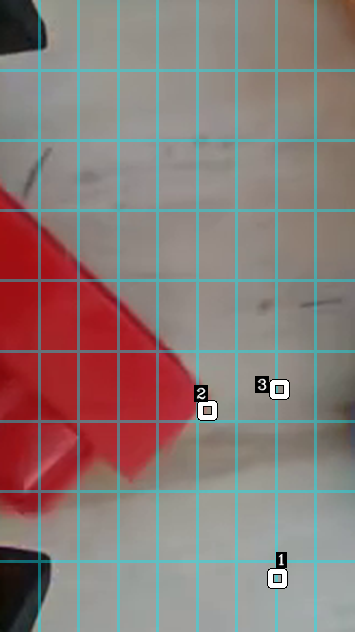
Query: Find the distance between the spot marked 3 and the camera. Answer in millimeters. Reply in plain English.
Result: The spot marked 3 is at a depth of 158 millimetres.
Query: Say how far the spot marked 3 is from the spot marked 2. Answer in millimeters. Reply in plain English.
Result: The direct distance between the spot marked 3 and the spot marked 2 works out to 17 millimetres.
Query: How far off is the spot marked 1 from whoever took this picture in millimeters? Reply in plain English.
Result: The spot marked 1 is at a depth of 160 millimetres.
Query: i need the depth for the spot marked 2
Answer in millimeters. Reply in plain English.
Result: In camera coordinates, the spot marked 2 has a depth of 154 millimetres.
